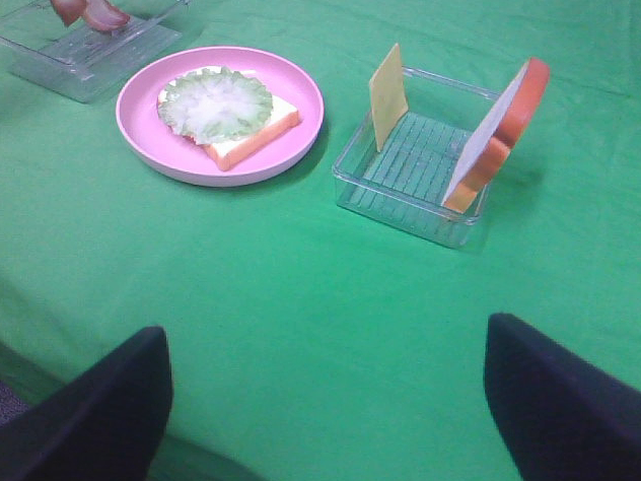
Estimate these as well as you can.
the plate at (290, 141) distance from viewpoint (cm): 51.5
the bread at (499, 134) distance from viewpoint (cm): 39.2
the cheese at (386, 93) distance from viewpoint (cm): 51.1
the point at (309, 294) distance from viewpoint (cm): 41.0
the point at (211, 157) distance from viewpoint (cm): 49.0
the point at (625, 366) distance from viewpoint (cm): 39.3
